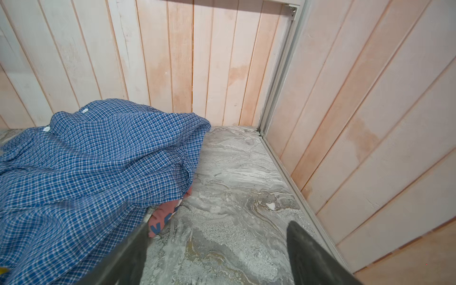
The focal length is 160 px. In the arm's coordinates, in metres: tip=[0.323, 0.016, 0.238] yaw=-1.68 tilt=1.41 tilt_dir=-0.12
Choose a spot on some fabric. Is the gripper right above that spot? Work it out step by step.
Fabric: at (111, 161)
Going straight down, the gripper lands: below the image
Error right in the image ≈ -0.152 m
Error up in the image ≈ 0.132 m
Image right, in the arm's axes = (cos(yaw), sin(yaw)) = (cos(-1.68), sin(-1.68)) = (-0.109, -0.994)
Image up, in the arm's axes = (-sin(yaw), cos(yaw)) = (0.994, -0.109)
Move = error right × image right + error up × image up = -0.152 × (-0.109, -0.994) + 0.132 × (0.994, -0.109) = (0.148, 0.137) m
New position = tip + move = (0.323, 0.016) + (0.148, 0.137) = (0.471, 0.153) m
Length of the move = √(0.148² + 0.137²) = 0.202 m
Lined up (within 0.02 m)? 0.202 ≥ 0.02, so no
